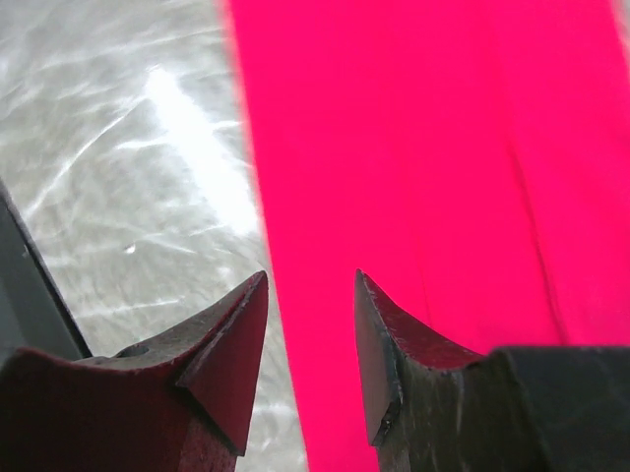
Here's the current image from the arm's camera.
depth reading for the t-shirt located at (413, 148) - 272 mm
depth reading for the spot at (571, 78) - 255 mm
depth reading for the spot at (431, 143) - 270 mm
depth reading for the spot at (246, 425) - 114 mm
